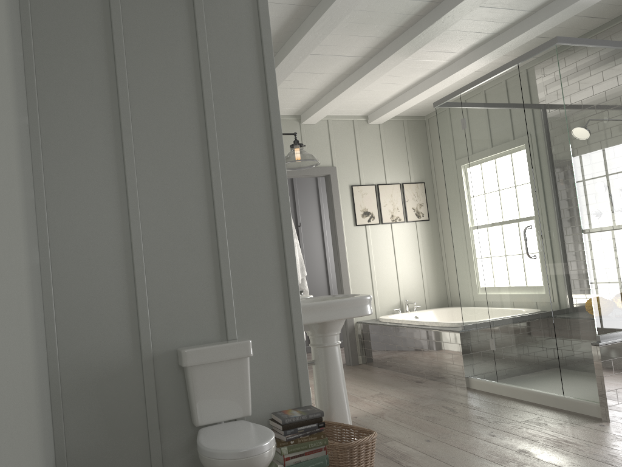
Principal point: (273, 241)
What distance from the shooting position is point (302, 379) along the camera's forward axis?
265 centimetres

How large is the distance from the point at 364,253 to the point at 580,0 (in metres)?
3.17

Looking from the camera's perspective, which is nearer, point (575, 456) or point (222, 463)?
point (222, 463)

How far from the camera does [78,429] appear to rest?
90.0 inches

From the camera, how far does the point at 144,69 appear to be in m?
2.53

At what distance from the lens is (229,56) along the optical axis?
2.69 meters

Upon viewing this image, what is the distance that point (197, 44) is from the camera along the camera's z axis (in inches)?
104

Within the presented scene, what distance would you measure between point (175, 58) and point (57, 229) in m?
0.99

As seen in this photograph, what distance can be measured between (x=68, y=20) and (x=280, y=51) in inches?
79.2

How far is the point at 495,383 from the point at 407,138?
3255 mm

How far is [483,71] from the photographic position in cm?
511

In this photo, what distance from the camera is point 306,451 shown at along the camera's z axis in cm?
244

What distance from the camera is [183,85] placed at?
259 centimetres

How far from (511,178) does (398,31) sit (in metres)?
1.37

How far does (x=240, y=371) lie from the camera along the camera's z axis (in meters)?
2.44

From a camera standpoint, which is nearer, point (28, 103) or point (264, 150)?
point (28, 103)

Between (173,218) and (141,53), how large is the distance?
2.61ft

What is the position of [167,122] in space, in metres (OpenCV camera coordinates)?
(-0.50, -0.57, 2.55)

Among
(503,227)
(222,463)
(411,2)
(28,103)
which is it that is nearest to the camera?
(222,463)

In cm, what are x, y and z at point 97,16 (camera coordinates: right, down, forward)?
(-81, -104, 248)

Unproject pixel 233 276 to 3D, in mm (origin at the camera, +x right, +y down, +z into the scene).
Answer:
(-192, 169, 2587)

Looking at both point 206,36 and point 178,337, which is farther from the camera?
point 206,36

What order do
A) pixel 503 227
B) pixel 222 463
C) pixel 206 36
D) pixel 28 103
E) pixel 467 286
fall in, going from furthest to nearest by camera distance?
pixel 467 286 → pixel 503 227 → pixel 206 36 → pixel 28 103 → pixel 222 463
